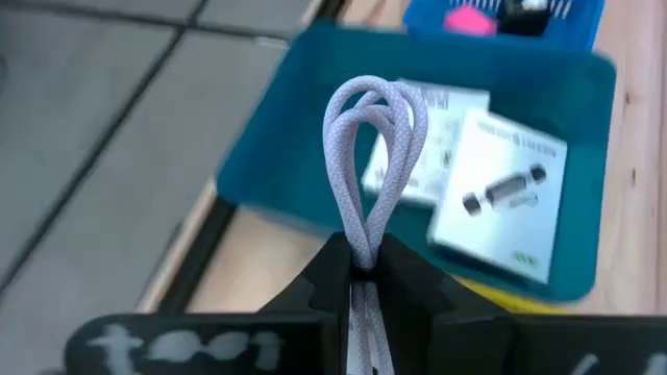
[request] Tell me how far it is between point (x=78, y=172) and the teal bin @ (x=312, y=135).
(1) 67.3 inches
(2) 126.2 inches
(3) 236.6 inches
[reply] 1
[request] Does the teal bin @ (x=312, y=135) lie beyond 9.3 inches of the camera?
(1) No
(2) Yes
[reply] 2
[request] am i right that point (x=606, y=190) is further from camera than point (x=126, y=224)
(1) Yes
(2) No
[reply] 2
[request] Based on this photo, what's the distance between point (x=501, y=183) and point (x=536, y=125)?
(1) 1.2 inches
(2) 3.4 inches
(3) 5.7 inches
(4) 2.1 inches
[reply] 2
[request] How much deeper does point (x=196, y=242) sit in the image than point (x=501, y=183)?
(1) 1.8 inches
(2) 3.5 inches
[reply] 1
